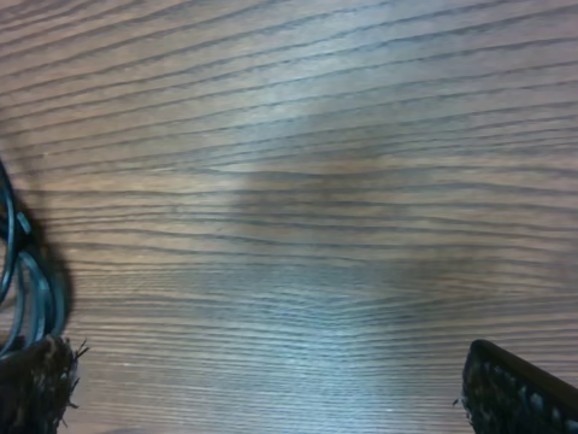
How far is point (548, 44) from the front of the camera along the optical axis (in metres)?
0.171

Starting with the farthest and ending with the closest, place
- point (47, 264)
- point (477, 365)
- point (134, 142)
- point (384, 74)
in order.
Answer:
point (47, 264) > point (134, 142) > point (384, 74) > point (477, 365)

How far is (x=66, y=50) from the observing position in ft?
0.643

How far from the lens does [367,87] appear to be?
18.4 centimetres

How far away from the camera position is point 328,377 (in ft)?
0.728

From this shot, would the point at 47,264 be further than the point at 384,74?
Yes

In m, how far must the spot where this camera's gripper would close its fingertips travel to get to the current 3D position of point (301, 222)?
0.113

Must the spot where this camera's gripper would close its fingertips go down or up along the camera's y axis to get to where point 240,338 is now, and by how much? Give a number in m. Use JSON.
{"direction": "down", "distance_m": 0.035}

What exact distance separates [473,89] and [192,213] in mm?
150

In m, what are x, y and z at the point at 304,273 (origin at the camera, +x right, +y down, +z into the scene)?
(0.008, 0.030, 0.209)

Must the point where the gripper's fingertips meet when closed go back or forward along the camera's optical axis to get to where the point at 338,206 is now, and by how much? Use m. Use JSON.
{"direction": "forward", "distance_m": 0.104}

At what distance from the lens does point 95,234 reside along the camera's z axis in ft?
0.717

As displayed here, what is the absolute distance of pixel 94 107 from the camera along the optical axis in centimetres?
20.1

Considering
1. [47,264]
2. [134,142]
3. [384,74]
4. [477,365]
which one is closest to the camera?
[477,365]

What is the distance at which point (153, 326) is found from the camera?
228 mm

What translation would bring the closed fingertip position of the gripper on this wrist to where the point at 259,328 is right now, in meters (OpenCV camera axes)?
(-0.013, 0.028, 0.125)

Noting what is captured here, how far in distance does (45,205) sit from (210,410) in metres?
0.156

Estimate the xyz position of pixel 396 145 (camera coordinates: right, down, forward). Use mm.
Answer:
(51, -34, 188)

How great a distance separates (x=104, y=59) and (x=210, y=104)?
0.060 m

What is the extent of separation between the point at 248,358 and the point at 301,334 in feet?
0.116

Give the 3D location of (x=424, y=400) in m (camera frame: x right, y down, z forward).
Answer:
(0.075, 0.102, 0.218)

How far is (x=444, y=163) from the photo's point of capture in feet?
0.616

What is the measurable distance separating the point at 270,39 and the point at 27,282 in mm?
201

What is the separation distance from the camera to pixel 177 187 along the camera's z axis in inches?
8.12

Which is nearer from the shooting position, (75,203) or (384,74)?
(384,74)

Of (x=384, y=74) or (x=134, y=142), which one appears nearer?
(x=384, y=74)

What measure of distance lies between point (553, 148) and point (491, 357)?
5.37 inches
